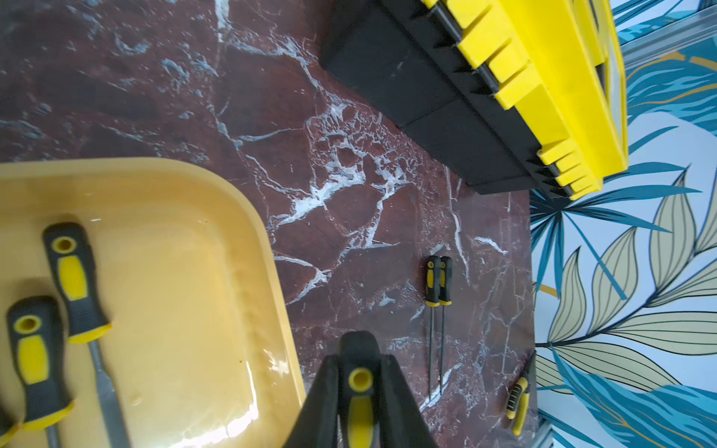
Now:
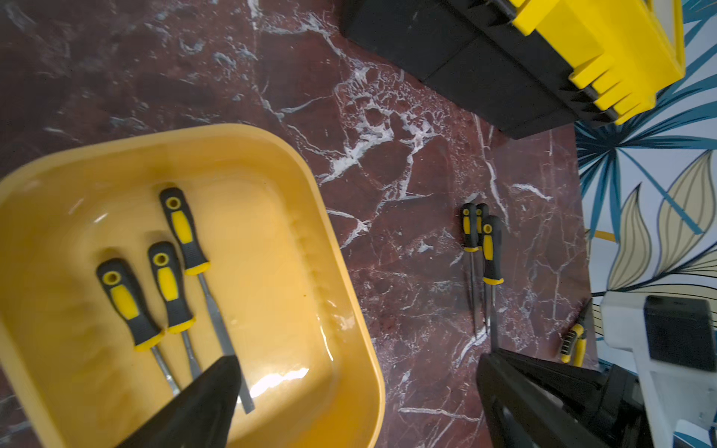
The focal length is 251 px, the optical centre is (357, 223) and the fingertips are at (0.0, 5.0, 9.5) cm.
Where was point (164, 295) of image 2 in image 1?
[25, 375]
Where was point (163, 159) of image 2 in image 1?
[59, 189]
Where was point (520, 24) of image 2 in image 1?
[501, 98]
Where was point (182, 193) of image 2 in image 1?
[82, 230]
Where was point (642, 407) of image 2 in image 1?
out of view
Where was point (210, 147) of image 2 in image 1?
[128, 181]
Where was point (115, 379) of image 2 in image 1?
out of view
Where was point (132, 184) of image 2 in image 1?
[10, 214]
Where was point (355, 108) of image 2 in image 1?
[327, 146]
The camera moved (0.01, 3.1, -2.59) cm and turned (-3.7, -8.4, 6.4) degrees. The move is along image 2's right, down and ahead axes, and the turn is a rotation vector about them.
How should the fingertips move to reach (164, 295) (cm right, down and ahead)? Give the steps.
In image 1: (25, 375)
Lens distortion: small
Corrected for the turn = (25, 375) rotated by (3.7, 8.4, -6.4) degrees = (133, 361)
Disparity in y = 361 − 295 = 66 px
Pixels from centre = 361 − 223 = 138 px
Depth = (focal length × move down − pixels from centre × move ahead) ÷ disparity = (251 × 3.1 − 138 × (-2.59)) ÷ 66 = (778.1 − (-357.42)) ÷ 66 = 1135.52 ÷ 66 = 17.2 cm
Right of the camera ≈ -13.2 cm
Down from the camera ≈ 4.7 cm
From the fingertips = (right, down, depth) − fingertips = (-13.2, 4.7, 17.2) − (0.0, 5.0, 9.5) = (-13.2, -0.3, 7.7) cm
Between the fingers? no
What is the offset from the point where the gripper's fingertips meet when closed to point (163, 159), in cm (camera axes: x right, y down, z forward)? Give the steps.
In image 1: (59, 189)
Lens distortion: small
Corrected for the turn = (59, 189) rotated by (3.7, 8.4, -6.4) degrees = (131, 206)
Disparity in y = 206 − 159 = 47 px
Pixels from centre = 206 − 223 = -17 px
Depth = (focal length × move down − pixels from centre × move ahead) ÷ disparity = (251 × 3.1 − (-17) × (-2.59)) ÷ 47 = (778.1 − 44.03) ÷ 47 = 734.07 ÷ 47 = 15.6 cm
Right of the camera ≈ -12.1 cm
Down from the camera ≈ -3.7 cm
From the fingertips = (right, down, depth) − fingertips = (-12.1, -3.7, 15.6) − (0.0, 5.0, 9.5) = (-12.1, -8.7, 6.1) cm
Between the fingers? no
